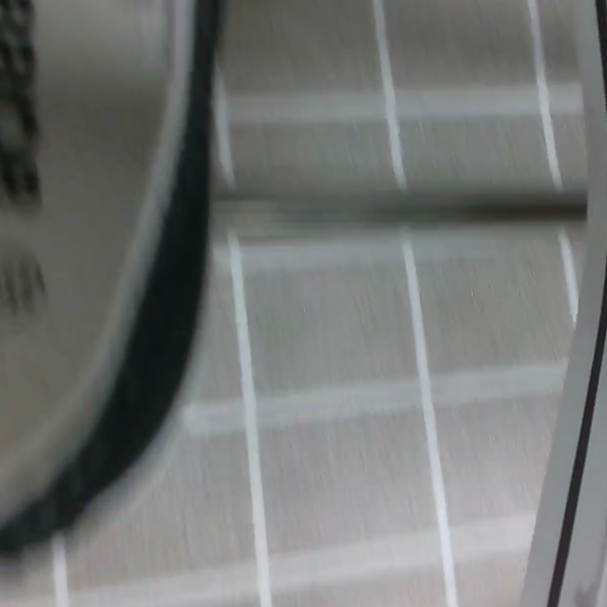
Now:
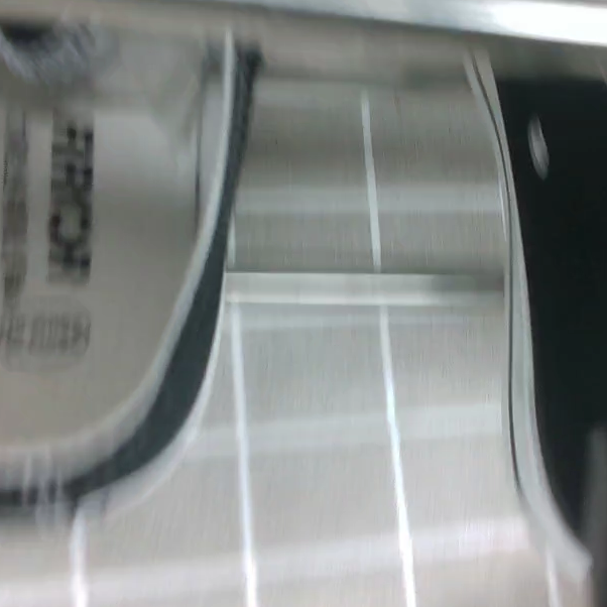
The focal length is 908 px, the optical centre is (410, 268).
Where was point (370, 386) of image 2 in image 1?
[397, 343]
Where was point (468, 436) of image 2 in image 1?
[509, 396]
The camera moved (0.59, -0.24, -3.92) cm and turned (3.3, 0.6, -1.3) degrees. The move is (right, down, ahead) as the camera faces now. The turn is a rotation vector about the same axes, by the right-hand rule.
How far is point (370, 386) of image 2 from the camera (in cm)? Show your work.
In image 1: (397, 343)
Lens distortion: small
Corrected for the turn = (397, 343) rotated by (-3.3, -0.6, 1.3) degrees = (385, 396)
Parallax in x = 385 − 370 = 15 px
Pixels from centre = 385 − 410 = -25 px
Depth = (focal length × move right − pixels from centre × move ahead) / parallax = (908 × 0.59 − (-25) × (-3.92)) / 15 = (535.72 − 98) / 15 = 437.72 / 15 = 29.2 cm
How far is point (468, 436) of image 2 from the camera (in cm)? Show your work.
In image 1: (509, 396)
Lens distortion: small
Corrected for the turn = (509, 396) rotated by (-3.3, -0.6, 1.3) degrees = (497, 452)
Parallax in x = 497 − 468 = 29 px
Pixels from centre = 497 − 410 = 87 px
Depth = (focal length × move right − pixels from centre × move ahead) / parallax = (908 × 0.59 − 87 × (-3.92)) / 29 = (535.72 − (-341.04)) / 29 = 876.76 / 29 = 30.2 cm
